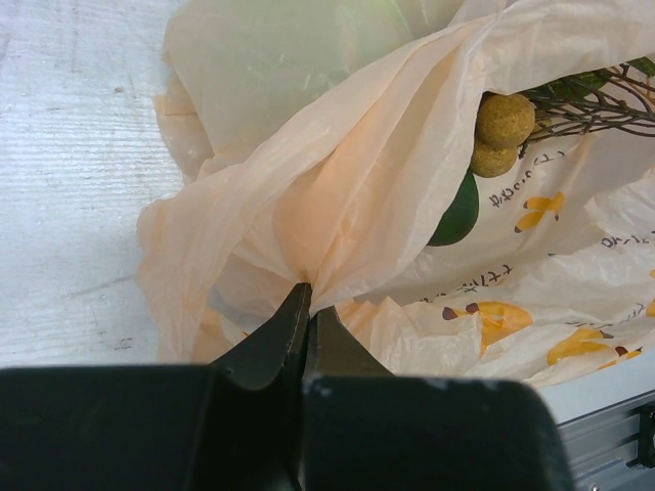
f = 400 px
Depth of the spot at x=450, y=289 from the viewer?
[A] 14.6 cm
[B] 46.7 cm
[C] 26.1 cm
C
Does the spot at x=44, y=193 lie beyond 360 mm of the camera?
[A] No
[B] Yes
A
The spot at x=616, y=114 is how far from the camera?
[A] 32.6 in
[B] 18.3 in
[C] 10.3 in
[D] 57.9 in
C
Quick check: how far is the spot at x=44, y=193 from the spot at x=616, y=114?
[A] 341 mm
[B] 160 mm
A
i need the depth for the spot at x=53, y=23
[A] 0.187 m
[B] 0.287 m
A
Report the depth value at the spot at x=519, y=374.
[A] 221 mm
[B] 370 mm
A
